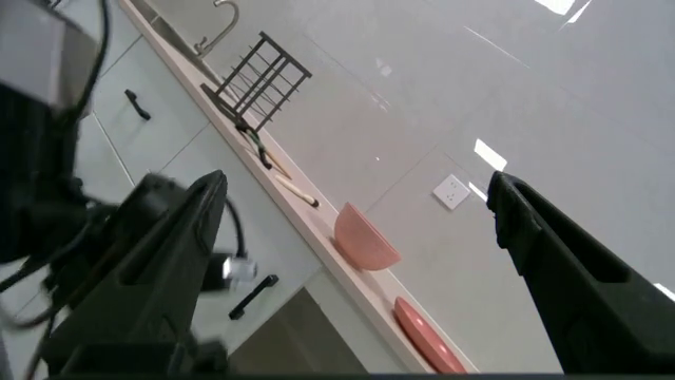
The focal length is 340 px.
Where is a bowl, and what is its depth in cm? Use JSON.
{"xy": [364, 247], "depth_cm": 58.7}
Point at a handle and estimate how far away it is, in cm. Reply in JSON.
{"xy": [268, 283], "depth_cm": 55.1}
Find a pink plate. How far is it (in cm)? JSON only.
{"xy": [432, 347], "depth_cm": 48.9}
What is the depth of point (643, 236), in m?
0.899
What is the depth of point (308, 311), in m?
0.535
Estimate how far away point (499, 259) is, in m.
0.999
